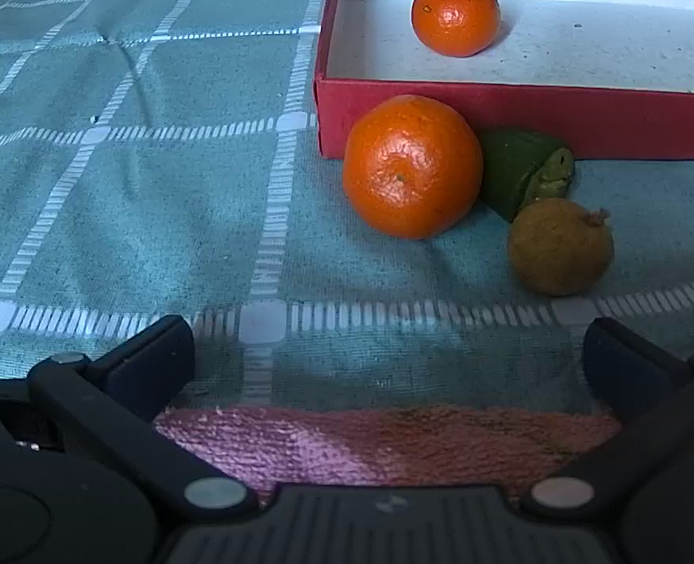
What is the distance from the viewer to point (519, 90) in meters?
0.187

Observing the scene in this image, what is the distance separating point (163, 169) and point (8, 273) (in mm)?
73

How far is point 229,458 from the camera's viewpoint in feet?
0.391

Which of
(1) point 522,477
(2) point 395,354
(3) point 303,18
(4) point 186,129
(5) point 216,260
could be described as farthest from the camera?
(3) point 303,18

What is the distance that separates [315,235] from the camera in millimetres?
190

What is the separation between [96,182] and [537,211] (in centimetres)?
16.4

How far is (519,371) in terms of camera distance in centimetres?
15.0

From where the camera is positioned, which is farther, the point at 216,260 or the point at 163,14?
the point at 163,14

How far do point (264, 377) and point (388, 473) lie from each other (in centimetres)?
5.2

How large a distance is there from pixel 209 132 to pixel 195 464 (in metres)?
0.188

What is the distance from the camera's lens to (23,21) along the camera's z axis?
0.356 metres

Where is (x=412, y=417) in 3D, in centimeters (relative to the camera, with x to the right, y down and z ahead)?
(1.4, 3.0, 12.9)

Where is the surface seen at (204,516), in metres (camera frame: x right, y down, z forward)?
(-0.017, 0.028, 0.064)

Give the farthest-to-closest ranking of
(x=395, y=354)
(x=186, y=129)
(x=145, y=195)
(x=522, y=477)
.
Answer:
(x=186, y=129) → (x=145, y=195) → (x=395, y=354) → (x=522, y=477)

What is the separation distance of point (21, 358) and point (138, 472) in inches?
4.34

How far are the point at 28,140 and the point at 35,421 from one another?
0.194 metres

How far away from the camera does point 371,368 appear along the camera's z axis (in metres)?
0.154

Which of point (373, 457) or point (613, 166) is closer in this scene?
point (373, 457)

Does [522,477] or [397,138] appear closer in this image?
[522,477]

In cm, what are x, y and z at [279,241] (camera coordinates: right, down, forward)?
(-2.2, -1.3, 18.9)

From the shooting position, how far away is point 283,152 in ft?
0.736

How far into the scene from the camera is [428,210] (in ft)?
0.559

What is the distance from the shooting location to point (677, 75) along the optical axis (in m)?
0.262
